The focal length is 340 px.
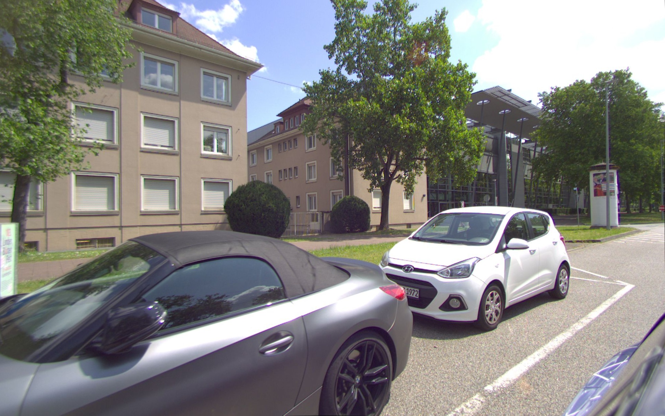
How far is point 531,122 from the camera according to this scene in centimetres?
6570

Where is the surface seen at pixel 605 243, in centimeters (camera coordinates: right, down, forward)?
(1114, 152, 1382)

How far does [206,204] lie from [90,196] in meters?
6.38

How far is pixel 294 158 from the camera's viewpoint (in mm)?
36382

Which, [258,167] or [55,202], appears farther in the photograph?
[258,167]

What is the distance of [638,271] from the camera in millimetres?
7729

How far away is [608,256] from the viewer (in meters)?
10.1

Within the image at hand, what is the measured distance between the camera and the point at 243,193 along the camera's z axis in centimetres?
2013

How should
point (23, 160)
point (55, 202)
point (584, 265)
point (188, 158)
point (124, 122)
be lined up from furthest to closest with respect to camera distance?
point (188, 158), point (124, 122), point (55, 202), point (23, 160), point (584, 265)

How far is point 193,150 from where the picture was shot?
875 inches

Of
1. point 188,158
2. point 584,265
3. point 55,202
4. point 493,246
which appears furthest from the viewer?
point 188,158

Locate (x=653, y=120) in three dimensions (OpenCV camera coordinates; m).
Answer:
(36.74, -9.05, 38.80)

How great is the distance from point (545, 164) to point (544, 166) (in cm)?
45

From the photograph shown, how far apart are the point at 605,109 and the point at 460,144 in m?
31.2

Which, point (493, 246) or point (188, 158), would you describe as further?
point (188, 158)

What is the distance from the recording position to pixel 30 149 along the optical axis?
1155 centimetres

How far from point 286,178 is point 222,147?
1067 centimetres

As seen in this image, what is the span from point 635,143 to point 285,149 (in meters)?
39.7

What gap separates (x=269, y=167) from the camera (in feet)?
132

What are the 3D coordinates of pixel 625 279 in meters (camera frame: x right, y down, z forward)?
(6.08, 1.48, 7.02)

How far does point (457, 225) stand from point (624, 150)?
4678 centimetres

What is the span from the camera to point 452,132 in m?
20.5

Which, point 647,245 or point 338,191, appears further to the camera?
point 338,191
